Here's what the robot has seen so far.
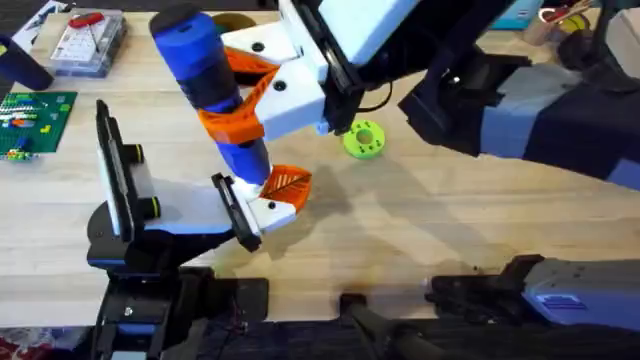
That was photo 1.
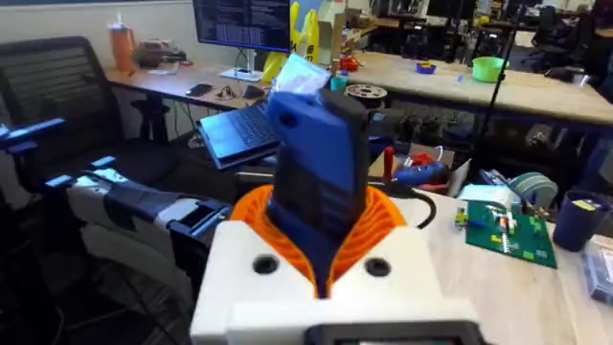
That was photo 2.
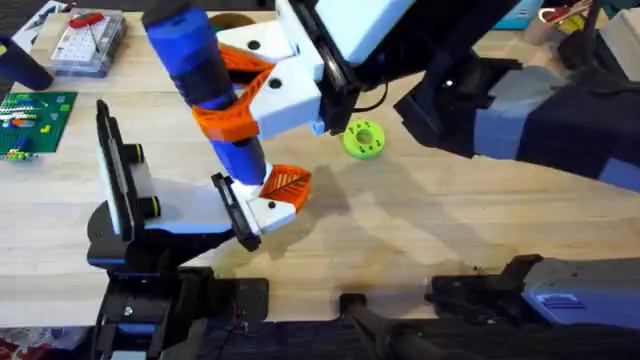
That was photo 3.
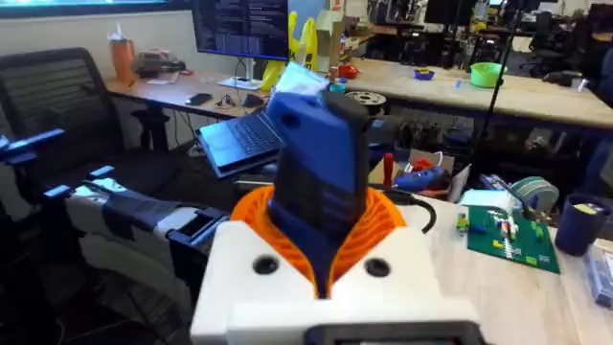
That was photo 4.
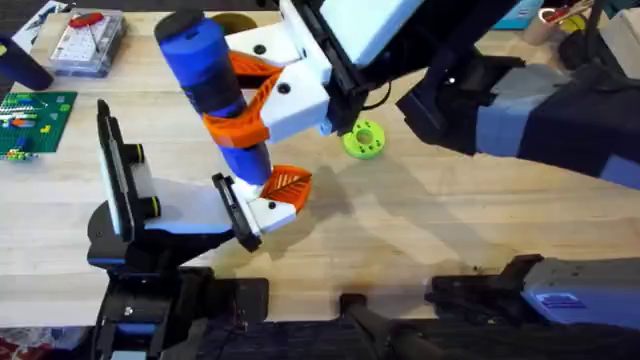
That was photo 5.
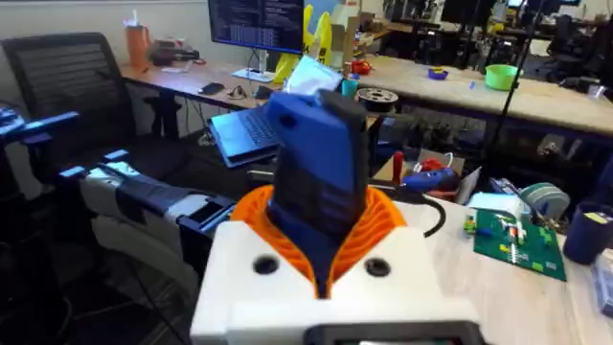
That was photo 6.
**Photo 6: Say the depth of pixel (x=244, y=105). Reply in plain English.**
From where the picture was taken, pixel (x=244, y=105) is about 1.62 metres away.

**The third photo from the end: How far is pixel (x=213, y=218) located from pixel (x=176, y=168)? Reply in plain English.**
Between pixel (x=213, y=218) and pixel (x=176, y=168), the distance is 1.59 metres.

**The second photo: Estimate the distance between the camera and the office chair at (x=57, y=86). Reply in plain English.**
The office chair at (x=57, y=86) lies at roughly 1.73 metres from the camera.

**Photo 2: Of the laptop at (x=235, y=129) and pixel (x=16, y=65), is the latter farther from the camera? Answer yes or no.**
yes

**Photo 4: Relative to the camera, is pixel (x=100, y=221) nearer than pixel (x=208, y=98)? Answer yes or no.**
yes

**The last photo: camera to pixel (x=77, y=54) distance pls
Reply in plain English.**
The z-distance from the camera to pixel (x=77, y=54) is 1.77 metres.

